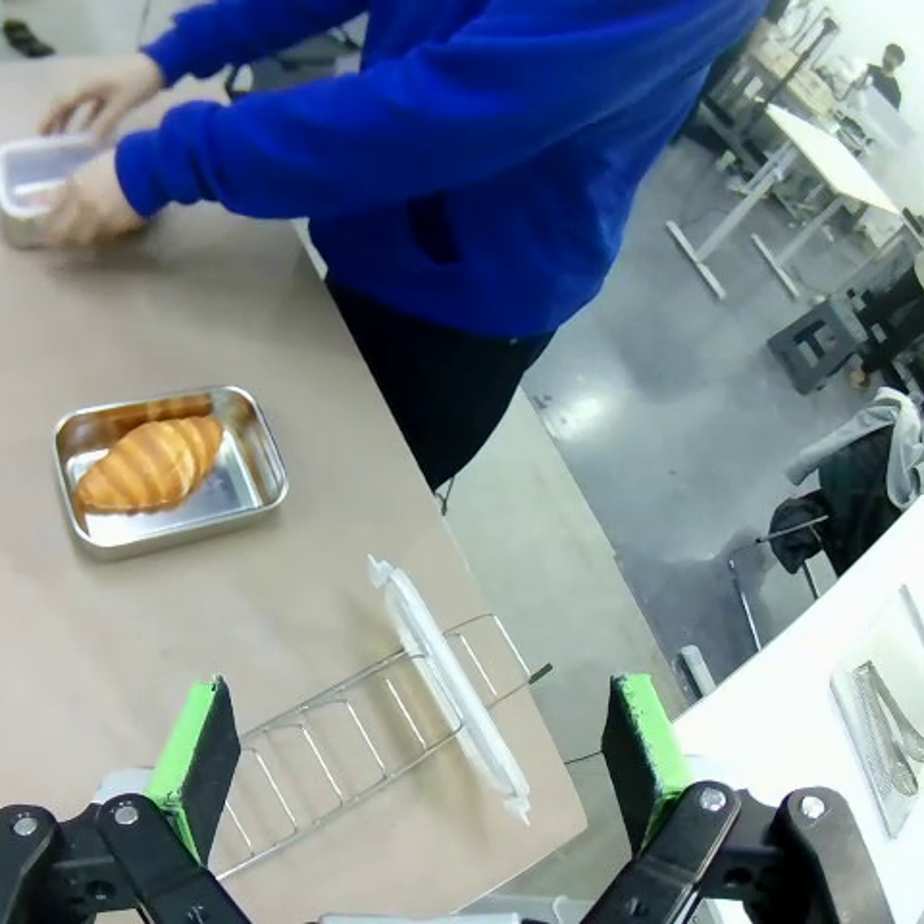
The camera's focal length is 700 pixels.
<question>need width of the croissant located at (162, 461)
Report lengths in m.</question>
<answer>Somewhere near 0.073 metres.</answer>
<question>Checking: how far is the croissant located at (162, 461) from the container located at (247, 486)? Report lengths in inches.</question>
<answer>approx 3.6 inches</answer>
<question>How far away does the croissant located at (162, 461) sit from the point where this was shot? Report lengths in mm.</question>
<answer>Depth: 574 millimetres.</answer>
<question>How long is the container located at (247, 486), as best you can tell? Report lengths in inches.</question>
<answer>Maybe 7.6 inches.</answer>
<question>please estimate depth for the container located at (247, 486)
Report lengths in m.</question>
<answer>0.637 metres.</answer>
